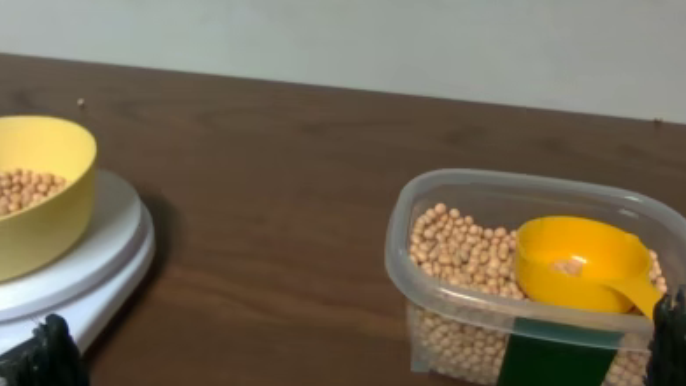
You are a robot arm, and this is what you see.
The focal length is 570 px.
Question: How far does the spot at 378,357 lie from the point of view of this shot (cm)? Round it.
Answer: 32 cm.

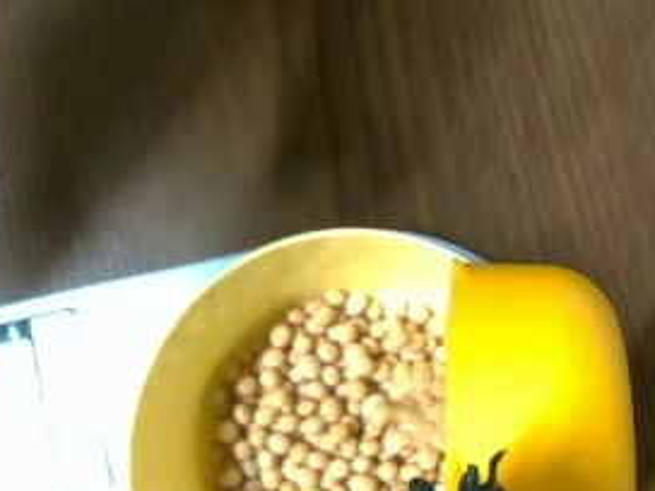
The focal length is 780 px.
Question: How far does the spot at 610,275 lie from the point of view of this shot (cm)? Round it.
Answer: 29 cm.

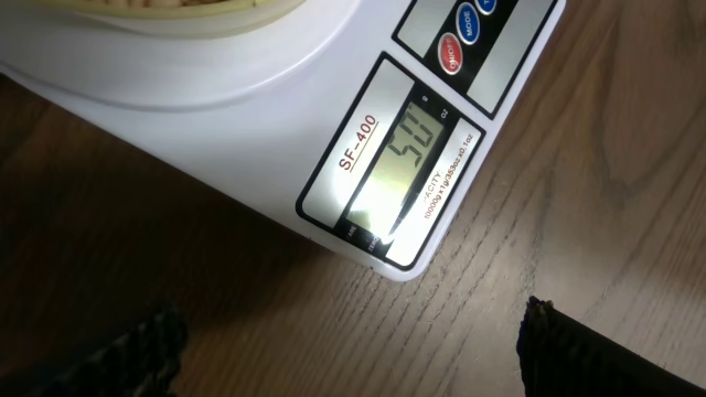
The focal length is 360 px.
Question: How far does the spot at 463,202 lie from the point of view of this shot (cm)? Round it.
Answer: 17 cm.

